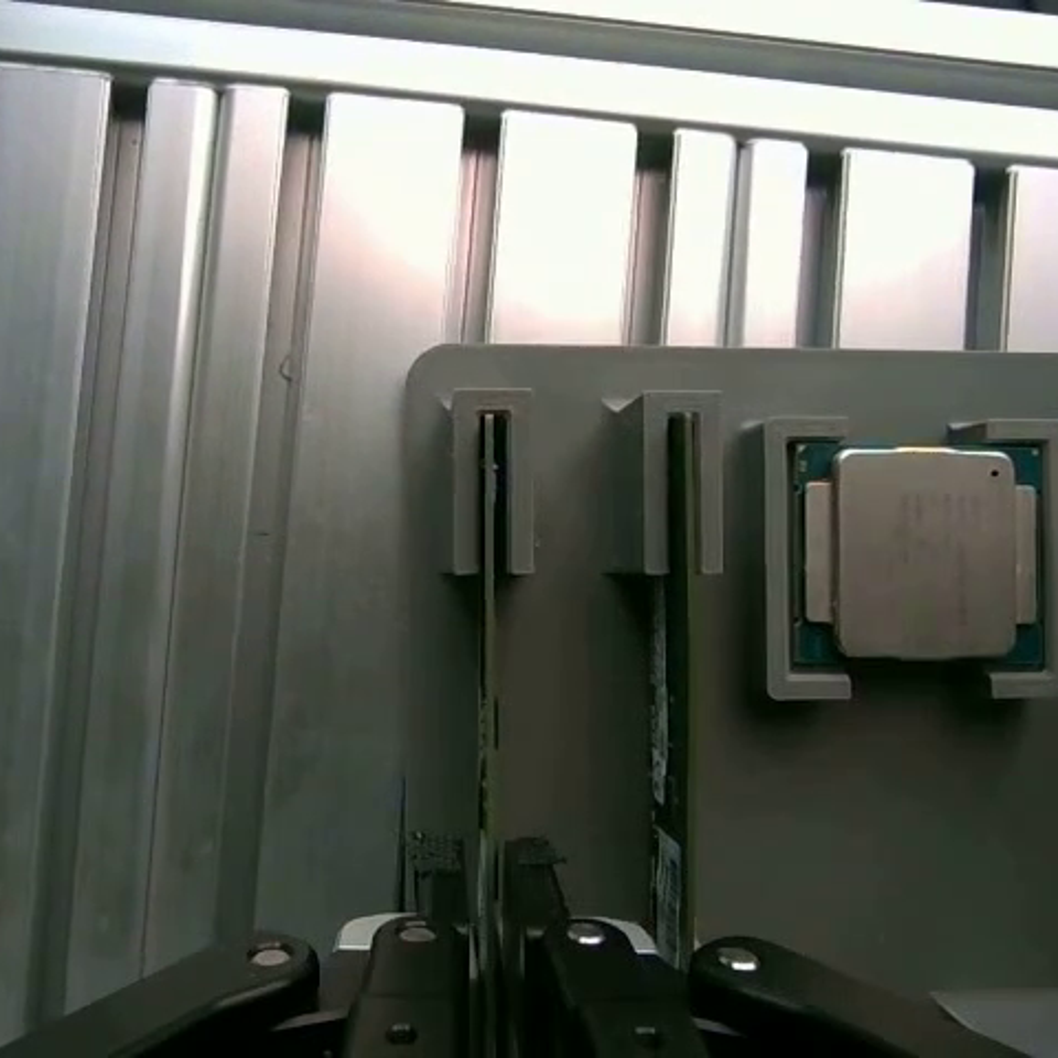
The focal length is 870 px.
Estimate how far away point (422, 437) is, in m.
0.188
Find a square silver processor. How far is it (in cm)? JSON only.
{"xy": [924, 516], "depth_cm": 17.5}
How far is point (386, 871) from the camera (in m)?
0.188
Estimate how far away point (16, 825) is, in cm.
18.7
